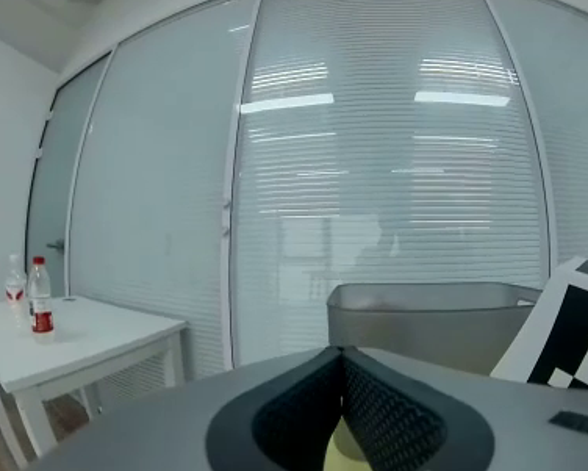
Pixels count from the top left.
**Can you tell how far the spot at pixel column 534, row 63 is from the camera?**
Around 51.8 cm

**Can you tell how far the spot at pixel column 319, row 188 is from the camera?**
Around 74.8 cm

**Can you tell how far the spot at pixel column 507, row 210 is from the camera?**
Around 55.7 cm

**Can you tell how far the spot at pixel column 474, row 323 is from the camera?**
Around 21.2 cm

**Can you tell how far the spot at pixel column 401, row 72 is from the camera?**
Around 68.8 cm

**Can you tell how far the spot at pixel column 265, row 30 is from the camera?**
Around 87.5 cm

